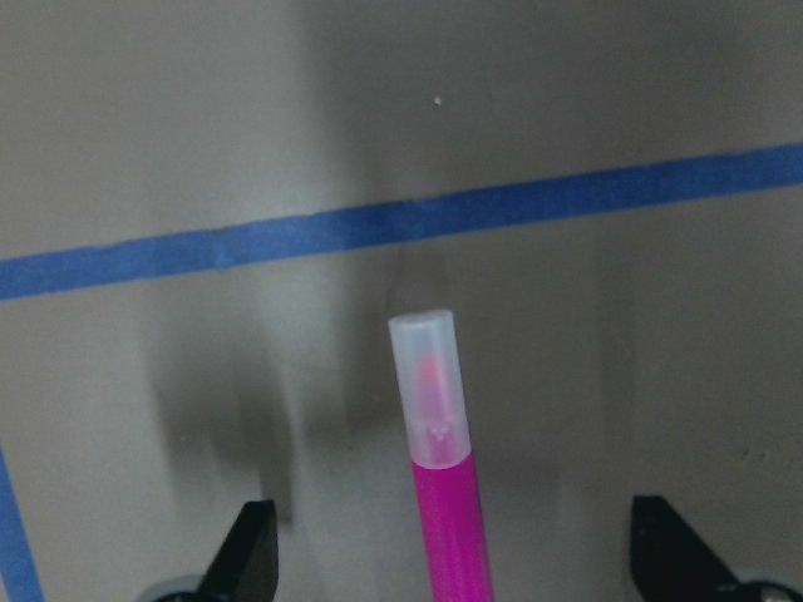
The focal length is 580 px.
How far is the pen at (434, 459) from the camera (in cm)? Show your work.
Physical span ≈ 1.6 cm
Endpoints: (412, 463), (472, 454)
Span in the image = √((472 − 412)² + (463 − 454)²) = 61 px
Depth = focal length × physical span / span in the image = 580 × 1.6 / 61 = 15.2 cm
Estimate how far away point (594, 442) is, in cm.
14.9
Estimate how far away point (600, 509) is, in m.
0.153
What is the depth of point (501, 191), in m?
0.137
